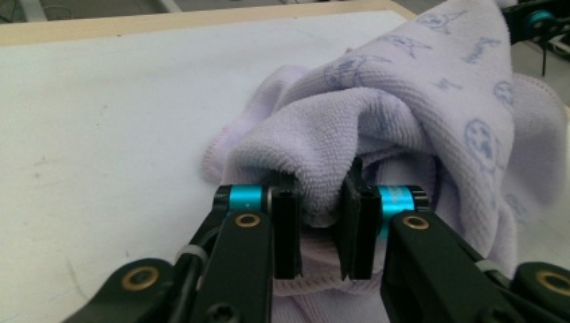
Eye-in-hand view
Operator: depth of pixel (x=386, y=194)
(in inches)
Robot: 3.2 in.
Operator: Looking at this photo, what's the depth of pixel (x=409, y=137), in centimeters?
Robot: 9.0 cm.
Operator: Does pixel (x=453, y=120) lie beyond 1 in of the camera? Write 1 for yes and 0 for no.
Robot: 1
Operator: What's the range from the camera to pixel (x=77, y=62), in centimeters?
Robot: 22.5 cm.
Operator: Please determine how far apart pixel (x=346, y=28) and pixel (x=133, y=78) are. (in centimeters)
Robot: 26.5 cm.
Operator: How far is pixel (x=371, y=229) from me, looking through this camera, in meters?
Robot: 0.079 m.
